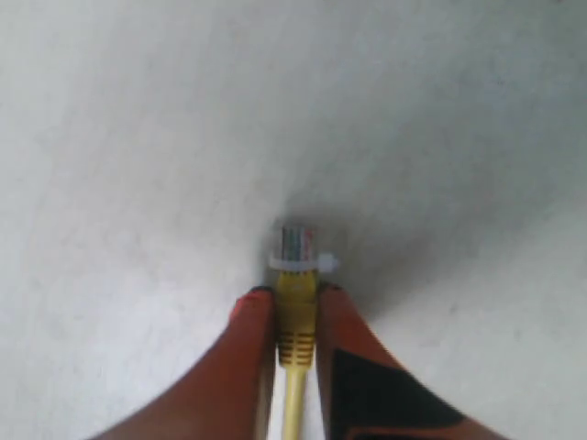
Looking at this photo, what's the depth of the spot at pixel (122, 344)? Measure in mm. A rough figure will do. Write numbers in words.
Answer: one hundred twenty-nine millimetres
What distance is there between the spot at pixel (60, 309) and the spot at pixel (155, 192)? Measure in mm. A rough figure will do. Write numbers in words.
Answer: forty-five millimetres
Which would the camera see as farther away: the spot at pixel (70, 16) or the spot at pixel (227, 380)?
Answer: the spot at pixel (70, 16)
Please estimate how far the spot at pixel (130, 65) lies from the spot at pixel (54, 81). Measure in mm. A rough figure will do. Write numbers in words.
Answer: twenty-one millimetres
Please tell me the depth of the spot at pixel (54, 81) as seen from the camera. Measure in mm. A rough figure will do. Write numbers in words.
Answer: one hundred nineteen millimetres
